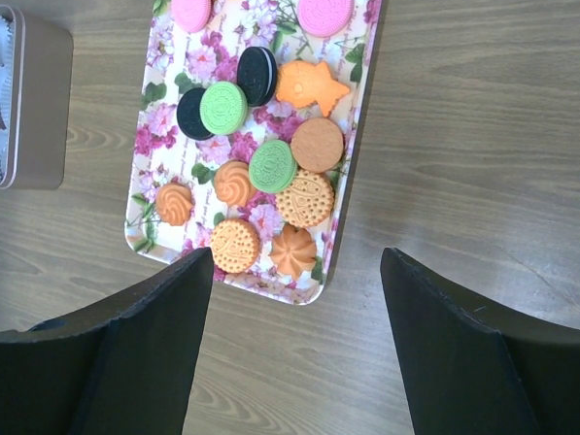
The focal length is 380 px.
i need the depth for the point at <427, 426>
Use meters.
0.098 m
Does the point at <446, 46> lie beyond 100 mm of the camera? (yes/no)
yes
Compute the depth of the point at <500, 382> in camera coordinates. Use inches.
2.4 in
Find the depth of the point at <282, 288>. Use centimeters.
32.4 cm
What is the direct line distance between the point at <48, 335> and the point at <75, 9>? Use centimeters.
47.3 cm
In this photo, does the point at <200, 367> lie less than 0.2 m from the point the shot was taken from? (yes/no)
no
